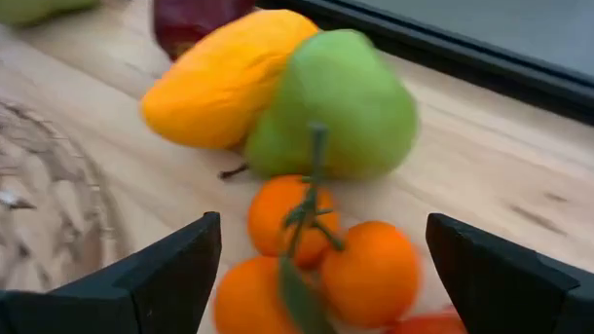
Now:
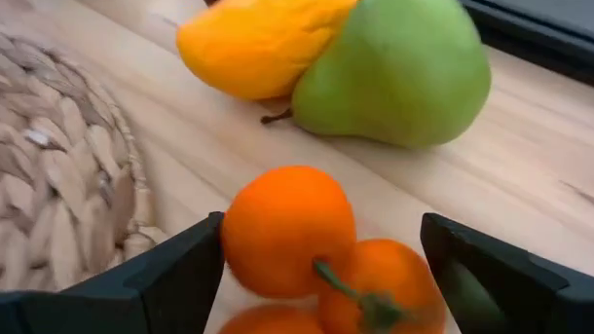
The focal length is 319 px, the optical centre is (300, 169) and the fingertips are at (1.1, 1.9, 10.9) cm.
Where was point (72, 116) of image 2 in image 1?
[39, 173]
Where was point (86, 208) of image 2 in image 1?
[55, 264]
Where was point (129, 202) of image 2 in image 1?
[96, 253]
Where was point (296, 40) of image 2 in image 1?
[252, 92]
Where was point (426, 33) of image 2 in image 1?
[352, 86]
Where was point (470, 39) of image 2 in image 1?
[393, 85]
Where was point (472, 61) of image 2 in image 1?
[397, 104]
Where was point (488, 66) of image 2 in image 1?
[412, 104]
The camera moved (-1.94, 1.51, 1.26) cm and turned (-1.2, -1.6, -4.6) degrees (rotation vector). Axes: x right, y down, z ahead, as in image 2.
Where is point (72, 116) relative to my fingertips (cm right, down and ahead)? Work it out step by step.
In image 1: (39, 173)
Lens distortion: small
Corrected for the turn = (39, 173) rotated by (1.2, 1.6, 4.6) degrees = (54, 146)
Shift in y = 146 − 116 = 30 px
Pixels from centre = 146 − 169 = -23 px
Depth = (focal length × move down − pixels from centre × move ahead) / shift = (319 × 1.51 − (-23) × 1.26) / 30 = (481.69 − (-28.98)) / 30 = 510.67 / 30 = 17.0 cm
Right of the camera ≈ -12.3 cm
Down from the camera ≈ -2.9 cm
Offset = (right, down, depth) − fingertips = (-12.3, -2.9, 17.0) − (1.1, 1.9, 10.9) = (-13.4, -4.8, 6.1) cm
Between the fingers? no
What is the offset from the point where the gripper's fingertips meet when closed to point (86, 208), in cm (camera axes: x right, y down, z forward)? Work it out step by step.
In image 1: (55, 264)
Lens distortion: small
Corrected for the turn = (55, 264) rotated by (1.2, 1.6, 4.6) degrees = (64, 236)
Shift in y = 236 − 208 = 28 px
Pixels from centre = 236 − 169 = 67 px
Depth = (focal length × move down − pixels from centre × move ahead) / shift = (319 × 1.51 − 67 × 1.26) / 28 = (481.69 − 84.42) / 28 = 397.27 / 28 = 14.2 cm
Right of the camera = (x − centre x) × depth / focal length = (86 − 300) × 14.2 / 319 = -9.5 cm
Down from the camera = (y − centre y) × depth / focal length = (208 − 169) × 14.2 / 319 = 1.7 cm
Offset = (right, down, depth) − fingertips = (-9.5, 1.7, 14.2) − (1.1, 1.9, 10.9) = (-10.6, -0.2, 3.3) cm
Between the fingers? no
